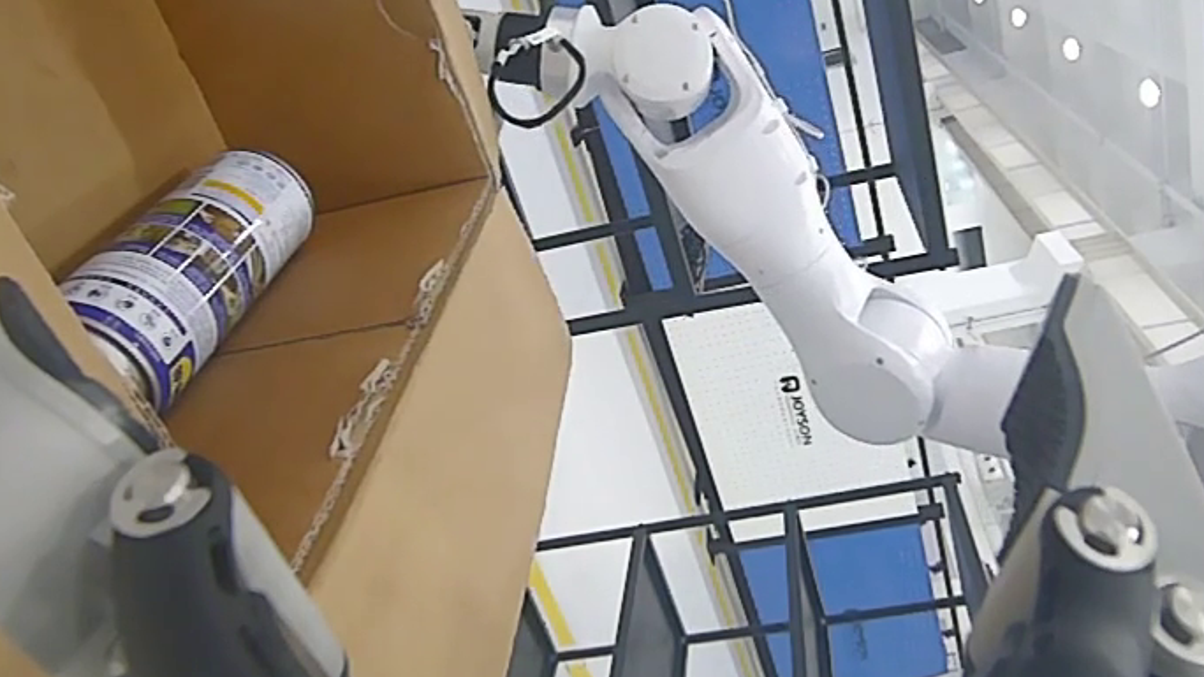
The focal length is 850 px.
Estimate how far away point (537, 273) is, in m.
0.516
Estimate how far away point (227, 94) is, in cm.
48.3
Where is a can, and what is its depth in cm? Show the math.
Pixel: (178, 276)
Opposite edges: (144, 212), (244, 311)
Apparent span = √((244 − 144)² + (311 − 212)²) = 141 px
True span ≈ 6.2 cm
Distance = focal length × true span ÷ apparent span = 850 × 6.2 ÷ 141 = 37.4 cm
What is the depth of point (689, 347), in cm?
362.9
